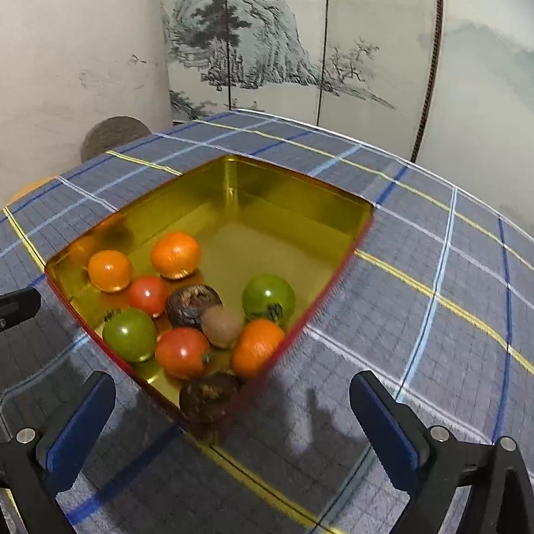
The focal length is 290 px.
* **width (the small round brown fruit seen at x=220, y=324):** 0.027 m.
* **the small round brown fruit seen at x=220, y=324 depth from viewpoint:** 0.172 m.
